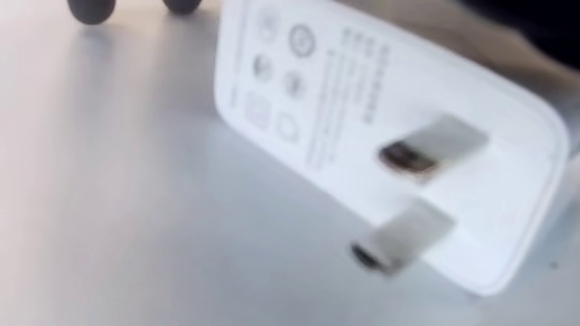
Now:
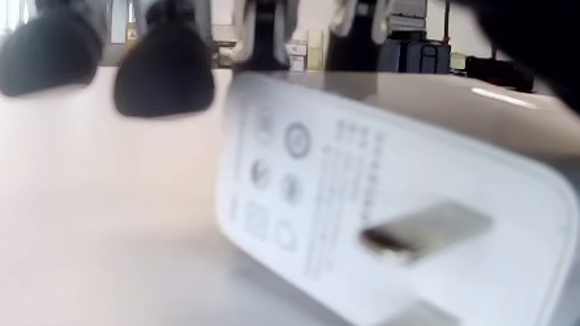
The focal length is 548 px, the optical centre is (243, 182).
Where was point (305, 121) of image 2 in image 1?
[310, 25]
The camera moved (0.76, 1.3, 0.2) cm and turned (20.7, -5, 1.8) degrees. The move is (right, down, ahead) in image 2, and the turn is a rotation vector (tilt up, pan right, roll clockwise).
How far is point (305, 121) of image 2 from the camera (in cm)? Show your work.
Match in image 1: (310, 25)
Lens distortion: small
Without the rotation = (310, 25) rotated by (-20.7, 5, -1.8) degrees = (355, 224)
Disparity in y = 224 - 121 = 103 px
Pixels from centre = 224 - 182 = 42 px
Depth = (focal length × move down - pixels from centre × move ahead) / disparity = (548 × 1.3 - 42 × 0.2) / 103 = (712.4 - 8.4) / 103 = 704 / 103 = 6.8 cm
